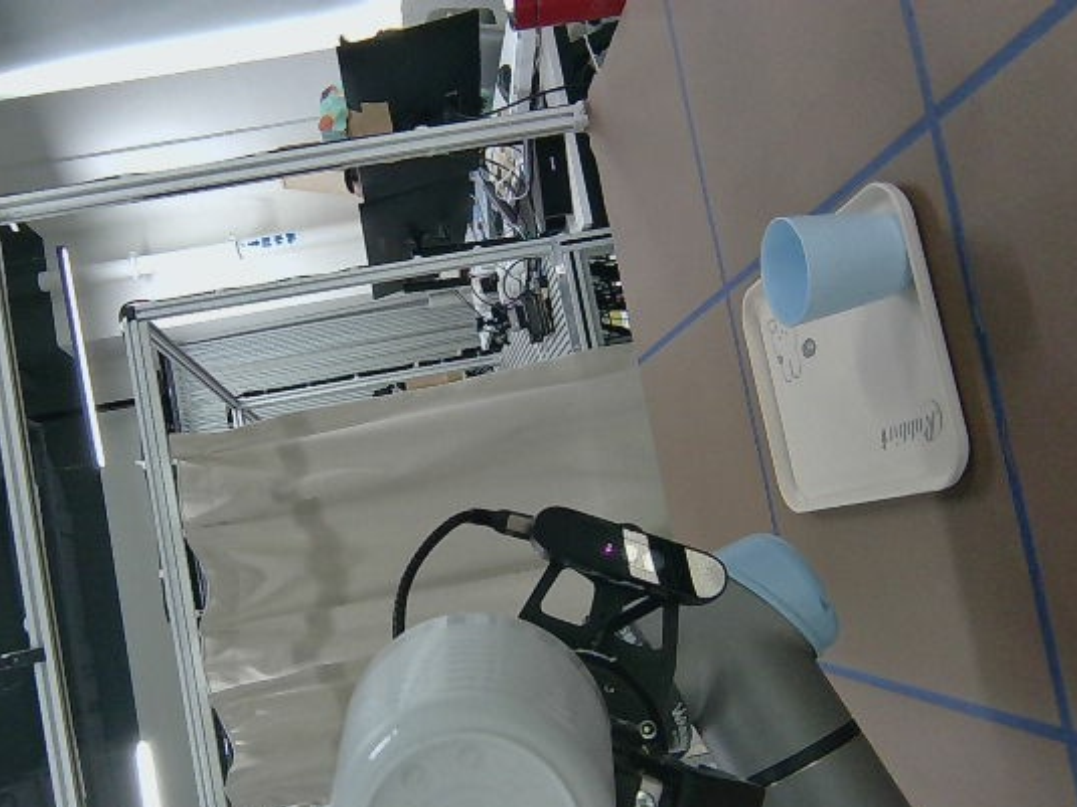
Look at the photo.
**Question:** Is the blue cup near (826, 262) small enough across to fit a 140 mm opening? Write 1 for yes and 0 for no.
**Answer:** 1

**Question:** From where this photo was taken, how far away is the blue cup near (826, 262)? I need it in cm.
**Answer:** That's 61.6 cm.

